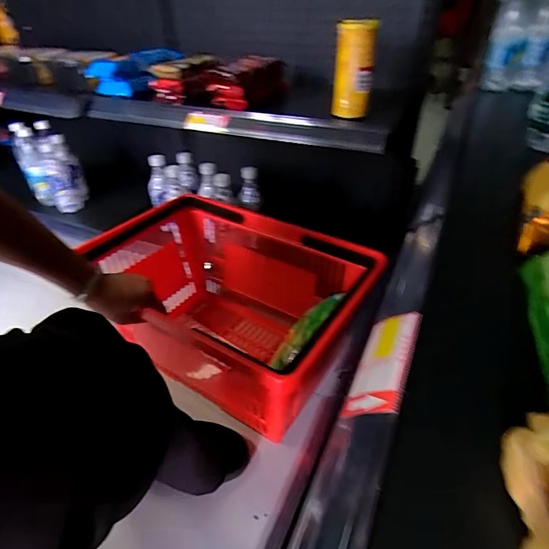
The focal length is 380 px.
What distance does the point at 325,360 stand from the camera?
0.671m

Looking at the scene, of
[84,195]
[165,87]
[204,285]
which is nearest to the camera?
[165,87]

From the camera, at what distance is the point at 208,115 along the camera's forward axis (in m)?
0.768

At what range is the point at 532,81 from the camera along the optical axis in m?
0.855

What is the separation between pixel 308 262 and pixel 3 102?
0.932 metres

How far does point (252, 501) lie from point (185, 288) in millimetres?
471

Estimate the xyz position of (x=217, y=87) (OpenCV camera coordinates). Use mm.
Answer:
(-114, -377, 760)

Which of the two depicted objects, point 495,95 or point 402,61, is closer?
point 402,61

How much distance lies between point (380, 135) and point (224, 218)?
1.146 ft

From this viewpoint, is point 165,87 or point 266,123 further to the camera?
point 165,87

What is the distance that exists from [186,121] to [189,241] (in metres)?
0.254

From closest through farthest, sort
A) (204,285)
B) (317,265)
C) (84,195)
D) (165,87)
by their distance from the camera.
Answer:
1. (317,265)
2. (165,87)
3. (204,285)
4. (84,195)

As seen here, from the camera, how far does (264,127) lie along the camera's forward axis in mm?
730

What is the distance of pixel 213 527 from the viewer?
1.779ft

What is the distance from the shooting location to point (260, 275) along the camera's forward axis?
0.811 meters

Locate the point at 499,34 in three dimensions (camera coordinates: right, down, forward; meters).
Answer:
(0.516, -0.551, 0.864)

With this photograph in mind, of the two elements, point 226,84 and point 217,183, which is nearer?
point 226,84

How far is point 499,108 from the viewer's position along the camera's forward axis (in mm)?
939

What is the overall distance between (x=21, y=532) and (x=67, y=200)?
3.441 feet

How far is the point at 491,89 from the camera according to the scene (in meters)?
0.916

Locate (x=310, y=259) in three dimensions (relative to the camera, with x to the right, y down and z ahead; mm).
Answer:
(68, -28, 707)

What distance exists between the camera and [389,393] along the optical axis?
0.233 m

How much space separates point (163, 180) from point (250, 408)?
1.960ft
